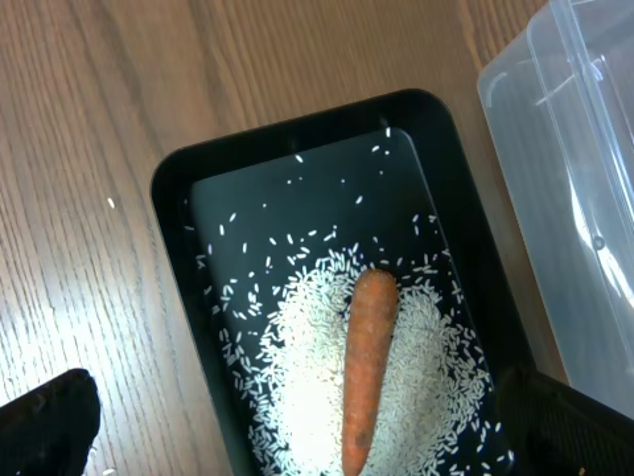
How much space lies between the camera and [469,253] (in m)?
0.289

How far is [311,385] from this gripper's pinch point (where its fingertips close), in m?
0.188

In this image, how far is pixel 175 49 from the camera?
28.2cm

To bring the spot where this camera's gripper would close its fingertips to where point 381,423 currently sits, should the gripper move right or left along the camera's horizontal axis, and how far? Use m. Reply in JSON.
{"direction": "right", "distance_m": 0.047}

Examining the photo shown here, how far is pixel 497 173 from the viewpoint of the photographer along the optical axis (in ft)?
1.035

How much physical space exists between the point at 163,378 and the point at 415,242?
0.186 m

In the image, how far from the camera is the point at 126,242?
10.40 inches

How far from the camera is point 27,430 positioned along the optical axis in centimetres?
6.9

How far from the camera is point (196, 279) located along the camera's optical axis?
266 mm

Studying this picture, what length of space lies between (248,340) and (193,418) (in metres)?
0.058

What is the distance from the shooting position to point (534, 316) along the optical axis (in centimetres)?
30.9

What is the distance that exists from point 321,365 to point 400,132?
6.55 inches

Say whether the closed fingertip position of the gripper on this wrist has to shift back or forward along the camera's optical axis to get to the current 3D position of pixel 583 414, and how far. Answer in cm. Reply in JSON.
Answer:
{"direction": "back", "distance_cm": 2.2}

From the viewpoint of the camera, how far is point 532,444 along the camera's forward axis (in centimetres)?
8.6

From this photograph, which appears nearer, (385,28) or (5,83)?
(5,83)

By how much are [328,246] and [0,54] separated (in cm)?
24.4

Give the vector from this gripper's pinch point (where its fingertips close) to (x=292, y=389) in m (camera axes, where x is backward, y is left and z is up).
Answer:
(-0.176, 0.010, -0.062)

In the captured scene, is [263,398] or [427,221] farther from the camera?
[427,221]

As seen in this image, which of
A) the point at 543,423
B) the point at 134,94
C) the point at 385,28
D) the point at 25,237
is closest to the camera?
the point at 543,423

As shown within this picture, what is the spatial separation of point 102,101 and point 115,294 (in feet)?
0.410

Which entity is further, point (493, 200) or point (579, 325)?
point (493, 200)

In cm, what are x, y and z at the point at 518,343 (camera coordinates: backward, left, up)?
(-27.8, -12.8, -6.7)

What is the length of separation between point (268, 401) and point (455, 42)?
0.284 m

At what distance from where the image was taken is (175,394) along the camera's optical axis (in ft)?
0.855

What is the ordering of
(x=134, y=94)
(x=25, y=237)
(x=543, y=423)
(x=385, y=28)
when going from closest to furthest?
(x=543, y=423) → (x=25, y=237) → (x=134, y=94) → (x=385, y=28)

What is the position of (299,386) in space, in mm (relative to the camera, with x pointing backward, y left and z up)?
(-272, 12, -95)

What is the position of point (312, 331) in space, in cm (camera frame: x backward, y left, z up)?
(-27.7, 0.3, -6.0)
